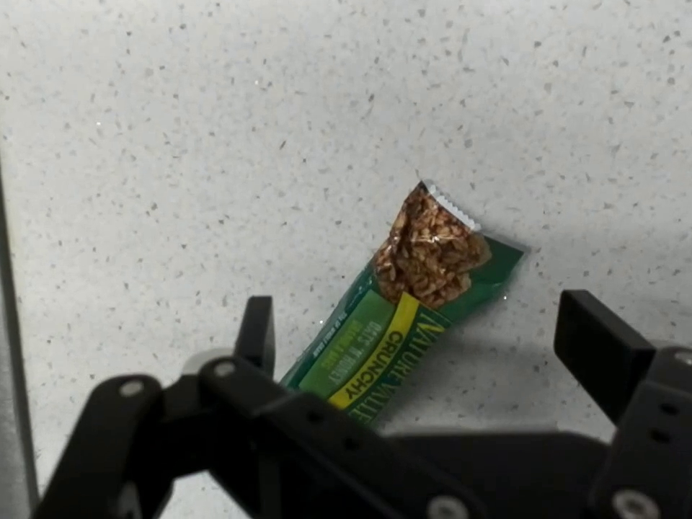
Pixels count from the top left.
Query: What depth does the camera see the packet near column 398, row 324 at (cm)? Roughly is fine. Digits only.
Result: 20
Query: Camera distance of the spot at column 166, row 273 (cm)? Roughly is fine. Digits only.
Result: 24
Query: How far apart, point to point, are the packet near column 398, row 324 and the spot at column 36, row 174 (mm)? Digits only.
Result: 174
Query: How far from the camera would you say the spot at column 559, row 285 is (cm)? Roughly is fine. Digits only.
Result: 22
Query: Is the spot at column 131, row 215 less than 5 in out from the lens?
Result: no
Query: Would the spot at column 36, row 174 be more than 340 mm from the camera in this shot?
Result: no
